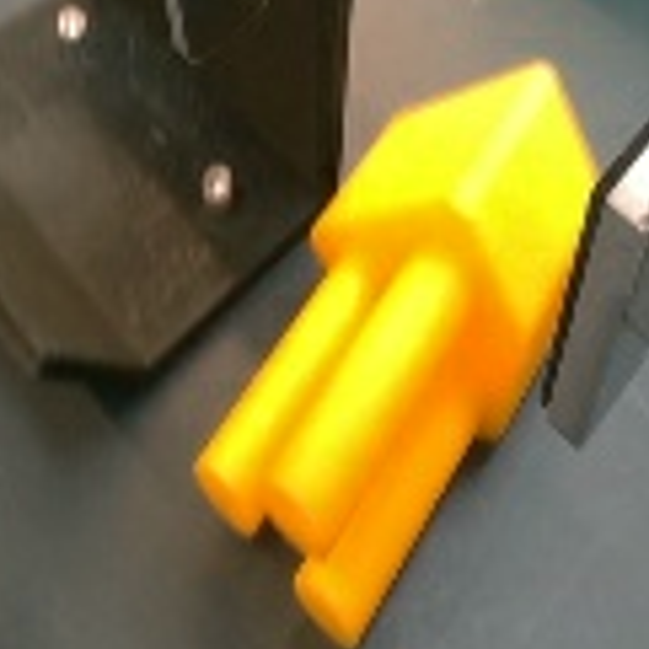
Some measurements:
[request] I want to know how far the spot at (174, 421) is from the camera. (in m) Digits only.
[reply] 0.231
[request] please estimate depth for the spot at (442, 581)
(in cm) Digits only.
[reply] 21.4
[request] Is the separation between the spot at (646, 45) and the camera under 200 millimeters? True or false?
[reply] false
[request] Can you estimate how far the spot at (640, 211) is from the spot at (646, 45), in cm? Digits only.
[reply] 23.2
